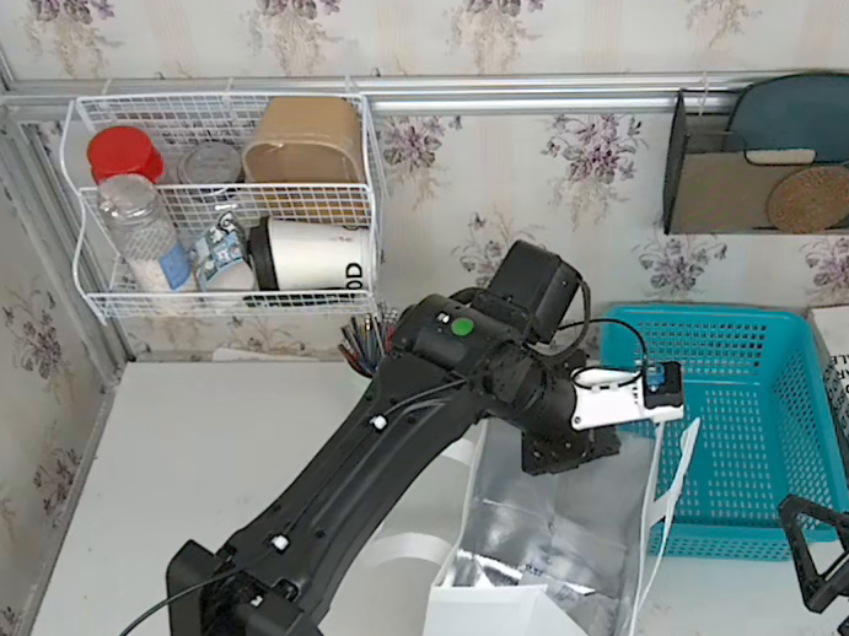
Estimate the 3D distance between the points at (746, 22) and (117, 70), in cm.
67.5
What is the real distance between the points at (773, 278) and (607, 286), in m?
0.221
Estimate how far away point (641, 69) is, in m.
0.988
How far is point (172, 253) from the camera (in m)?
0.931
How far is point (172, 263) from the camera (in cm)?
93.0
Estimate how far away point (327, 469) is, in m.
0.552
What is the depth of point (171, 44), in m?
0.951
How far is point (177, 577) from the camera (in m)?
0.523
